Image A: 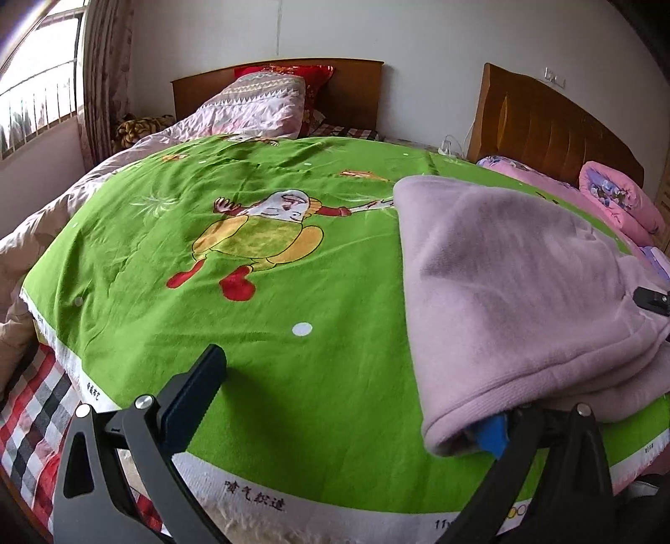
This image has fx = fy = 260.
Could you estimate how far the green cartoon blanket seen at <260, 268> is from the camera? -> about 16.2 cm
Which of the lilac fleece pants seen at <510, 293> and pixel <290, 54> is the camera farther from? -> pixel <290, 54>
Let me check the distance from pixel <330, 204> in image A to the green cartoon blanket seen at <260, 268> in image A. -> about 10.2 cm
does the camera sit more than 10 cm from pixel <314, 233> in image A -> yes
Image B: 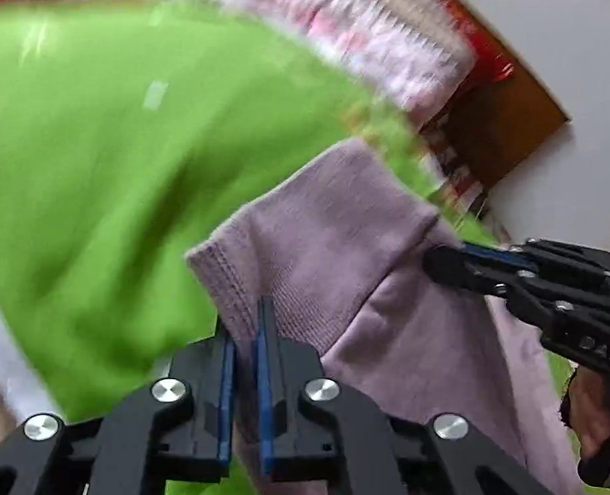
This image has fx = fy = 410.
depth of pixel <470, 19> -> about 129.4 cm
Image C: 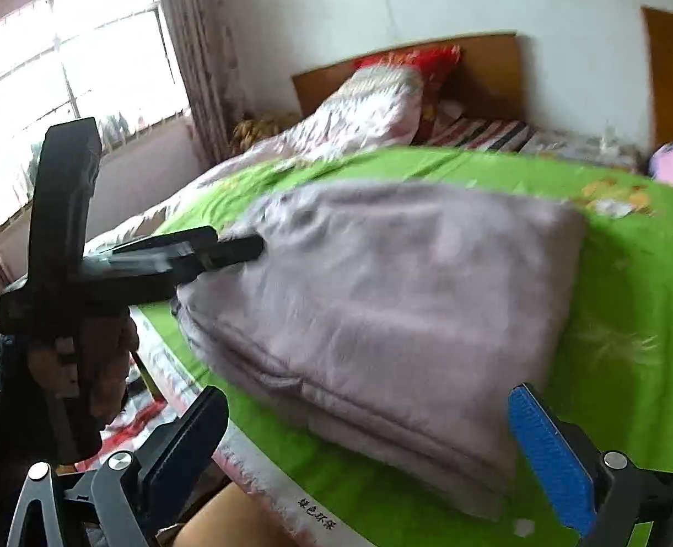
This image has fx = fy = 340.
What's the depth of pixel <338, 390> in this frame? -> about 15.6 cm
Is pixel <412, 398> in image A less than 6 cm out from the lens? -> no
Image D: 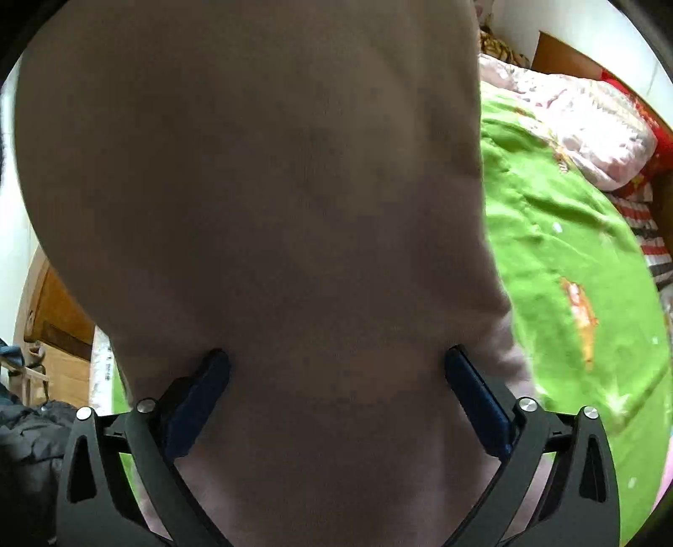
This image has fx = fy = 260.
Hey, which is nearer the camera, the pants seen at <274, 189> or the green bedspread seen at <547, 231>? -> the pants
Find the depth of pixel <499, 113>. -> about 25.2 cm
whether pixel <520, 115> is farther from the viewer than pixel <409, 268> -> yes
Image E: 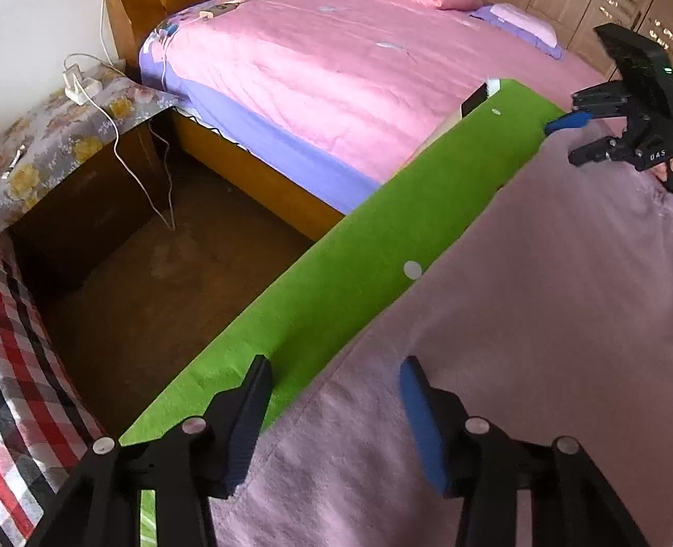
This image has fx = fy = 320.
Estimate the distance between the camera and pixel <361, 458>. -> about 10.3 cm
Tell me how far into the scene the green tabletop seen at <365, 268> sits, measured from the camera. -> about 15.6 cm
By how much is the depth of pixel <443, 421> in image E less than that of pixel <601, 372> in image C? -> 8.1 cm
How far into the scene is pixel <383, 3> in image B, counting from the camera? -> about 110.0 cm
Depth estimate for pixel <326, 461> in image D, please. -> about 9.4 cm
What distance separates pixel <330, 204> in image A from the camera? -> about 23.2 cm
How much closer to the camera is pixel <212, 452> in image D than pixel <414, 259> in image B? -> 13.0 cm
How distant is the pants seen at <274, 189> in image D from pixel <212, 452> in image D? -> about 11.6 cm
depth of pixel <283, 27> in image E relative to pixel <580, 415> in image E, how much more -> about 42.7 cm
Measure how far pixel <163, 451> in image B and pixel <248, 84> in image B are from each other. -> about 24.1 cm
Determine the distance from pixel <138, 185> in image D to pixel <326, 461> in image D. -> about 13.7 cm
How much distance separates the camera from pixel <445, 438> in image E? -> about 7.2 cm
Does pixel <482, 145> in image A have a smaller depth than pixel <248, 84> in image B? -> no
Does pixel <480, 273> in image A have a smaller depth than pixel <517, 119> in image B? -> yes
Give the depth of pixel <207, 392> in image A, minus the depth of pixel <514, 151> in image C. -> -104.2 cm
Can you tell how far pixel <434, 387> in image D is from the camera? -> about 10.6 cm
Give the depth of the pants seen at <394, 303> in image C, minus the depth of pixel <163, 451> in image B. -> 12.4 cm
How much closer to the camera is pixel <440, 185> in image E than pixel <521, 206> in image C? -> 5.3 cm
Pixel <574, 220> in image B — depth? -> about 139.9 cm
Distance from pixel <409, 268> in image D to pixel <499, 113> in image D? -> about 32.9 cm
